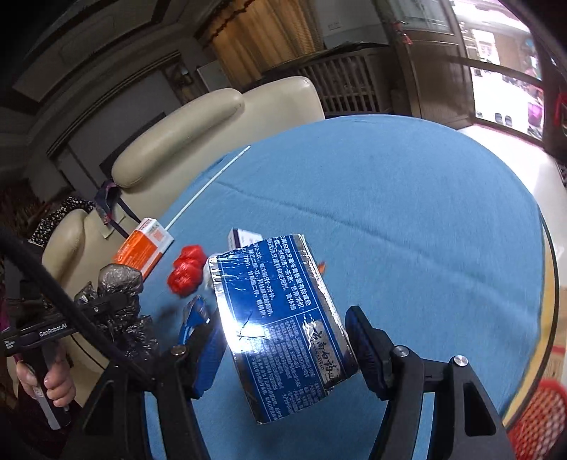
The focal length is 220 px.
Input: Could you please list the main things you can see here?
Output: Blue surface, shiny packet, gripper, cream seat, orange-and-white box, red object
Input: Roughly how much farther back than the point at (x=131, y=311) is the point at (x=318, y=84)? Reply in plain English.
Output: The point at (x=318, y=84) is farther from the camera than the point at (x=131, y=311) by 155.3 cm.
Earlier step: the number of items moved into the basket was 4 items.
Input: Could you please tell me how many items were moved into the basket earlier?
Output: 4 items
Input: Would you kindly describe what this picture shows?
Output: A black gripper is at a shiny blue and silver packet with printed text over a blue-covered surface, with a few other items and a cream padded seat nearby.
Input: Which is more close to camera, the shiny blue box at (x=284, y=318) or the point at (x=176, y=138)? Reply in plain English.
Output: Of the two, the shiny blue box at (x=284, y=318) and the point at (x=176, y=138), the one nearest the camera is the shiny blue box at (x=284, y=318).
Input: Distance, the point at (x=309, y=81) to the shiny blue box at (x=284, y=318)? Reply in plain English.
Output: The estimated distance from the shiny blue box at (x=284, y=318) to the point at (x=309, y=81) is 103.9 cm.
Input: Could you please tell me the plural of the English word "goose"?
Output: Geese
